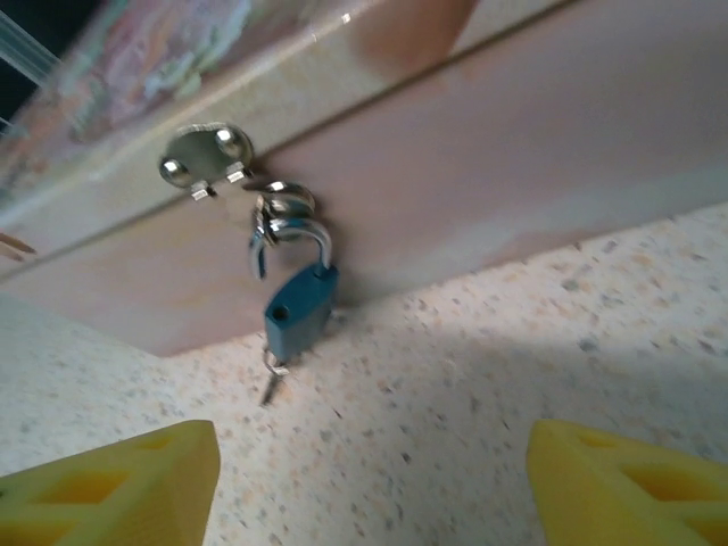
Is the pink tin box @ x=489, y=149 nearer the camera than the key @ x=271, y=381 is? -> Yep.
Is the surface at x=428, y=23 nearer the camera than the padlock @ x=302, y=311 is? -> Yep.
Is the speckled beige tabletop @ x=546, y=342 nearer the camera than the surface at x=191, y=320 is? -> Yep.
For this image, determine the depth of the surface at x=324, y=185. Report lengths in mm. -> 105 mm.
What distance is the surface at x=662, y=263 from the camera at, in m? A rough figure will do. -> 0.11 m.
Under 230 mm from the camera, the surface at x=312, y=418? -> Yep.
